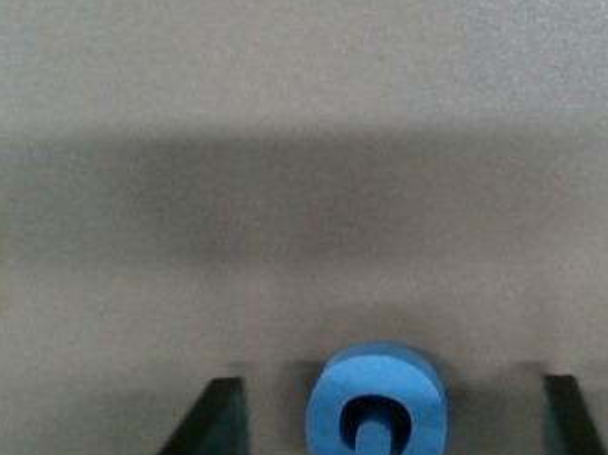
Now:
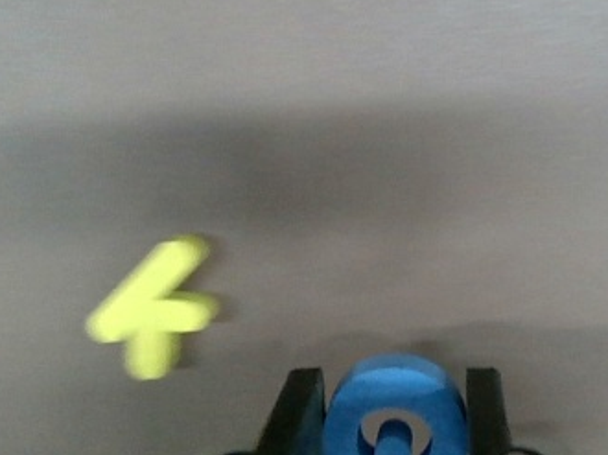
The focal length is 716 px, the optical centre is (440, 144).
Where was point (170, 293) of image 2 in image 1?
out of view
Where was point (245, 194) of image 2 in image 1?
[17, 175]
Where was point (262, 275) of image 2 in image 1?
[30, 267]
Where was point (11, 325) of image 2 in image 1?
out of view
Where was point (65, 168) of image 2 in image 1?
out of view
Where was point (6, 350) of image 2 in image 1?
out of view
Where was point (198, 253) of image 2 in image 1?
out of view
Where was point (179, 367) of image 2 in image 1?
out of view
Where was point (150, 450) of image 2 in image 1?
out of view
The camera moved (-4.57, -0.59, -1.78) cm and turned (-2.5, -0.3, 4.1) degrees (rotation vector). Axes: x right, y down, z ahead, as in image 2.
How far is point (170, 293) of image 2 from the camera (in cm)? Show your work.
Match in image 1: out of view, so can't triangulate
Depth by eye ≈ 17.8 cm
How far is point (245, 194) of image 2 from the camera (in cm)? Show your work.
Match in image 1: (17, 175)
Lens distortion: small
Corrected for the turn = (17, 175) rotated by (2.5, 0.3, -4.1) degrees = (25, 174)
Parallax in x = 25 - 245 = -220 px
Pixels from centre = 25 - 440 = -415 px
Depth = (focal length * move right - pixels from centre * move ahead) / parallax = (716 * (-4.57) - (-415) * (-1.78)) / (-220) = (-3272.12 - 738.7) / (-220) = -4010.82 / (-220) = 18.2 cm
